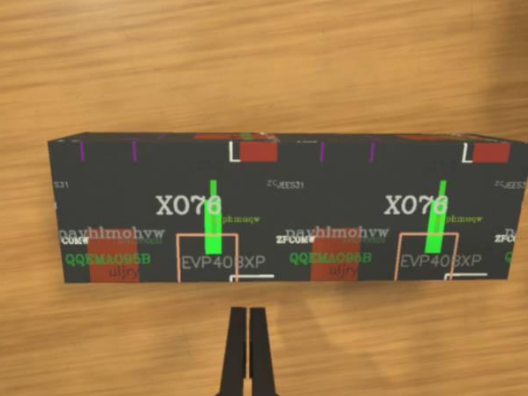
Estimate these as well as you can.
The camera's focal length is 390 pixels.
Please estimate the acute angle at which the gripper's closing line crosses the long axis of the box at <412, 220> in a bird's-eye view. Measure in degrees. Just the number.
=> 0
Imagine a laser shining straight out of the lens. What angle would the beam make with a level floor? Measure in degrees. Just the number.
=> 75
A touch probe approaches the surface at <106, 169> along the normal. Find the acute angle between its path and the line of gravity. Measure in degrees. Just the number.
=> 0
